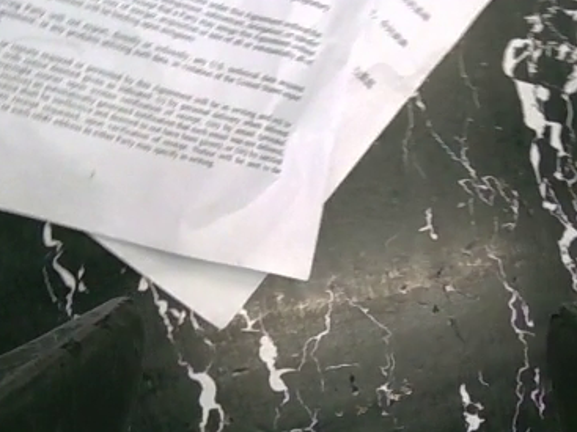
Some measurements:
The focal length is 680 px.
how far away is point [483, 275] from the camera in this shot About 34.5 cm
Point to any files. [124, 40]
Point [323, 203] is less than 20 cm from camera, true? No
